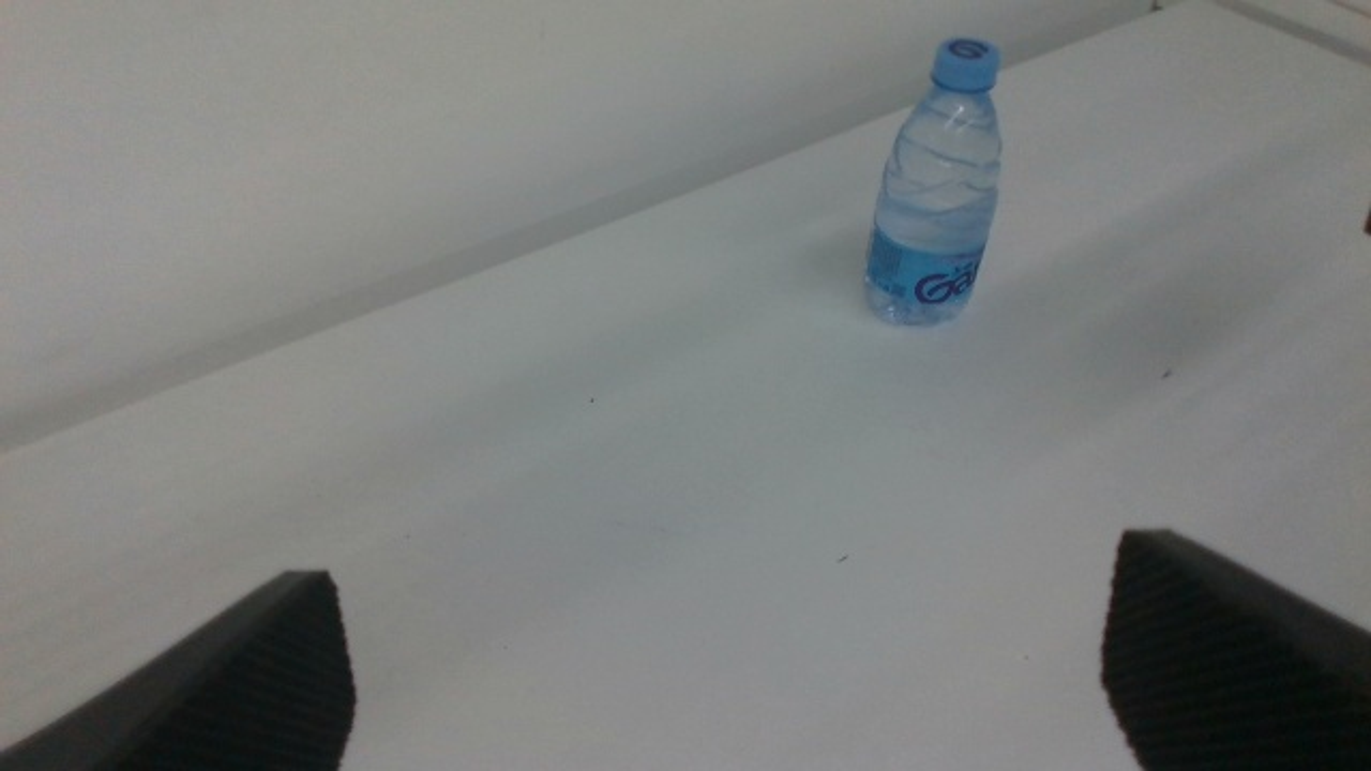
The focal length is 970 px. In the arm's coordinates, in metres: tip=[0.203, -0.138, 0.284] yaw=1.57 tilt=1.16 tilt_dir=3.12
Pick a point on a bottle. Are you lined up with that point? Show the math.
Bottle: pixel (935, 204)
Going straight down, the gripper lands: below the picture
Error right in the picture ≈ 0.140 m
Error up in the picture ≈ 0.366 m
Picture right, in the arm's axes = (cos(yaw), sin(yaw)) = (cos(1.57), sin(1.57)) = (0.001, 1.000)
Picture up, in the arm's axes = (-sin(yaw), cos(yaw)) = (-1.000, 0.001)
Move = error right × picture right + error up × picture up = 0.140 × (0.001, 1.000) + 0.366 × (-1.000, 0.001) = (-0.366, 0.140) m
New position = tip + move = (0.203, -0.138) + (-0.366, 0.140) = (-0.163, 0.002) m
Length of the move = √((-0.366)² + 0.140²) = 0.392 m
Lined up (within 0.02 m)? 0.392 ≥ 0.02, so no
